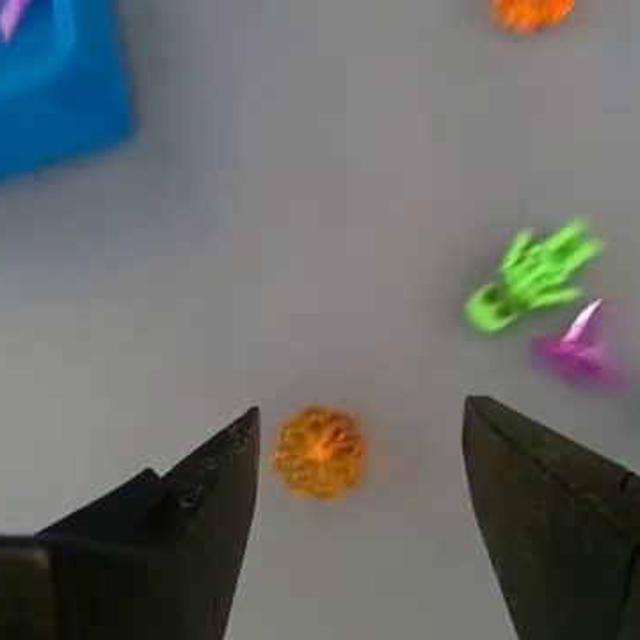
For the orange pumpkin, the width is 23 millimeters.
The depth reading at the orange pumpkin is 143 millimeters.
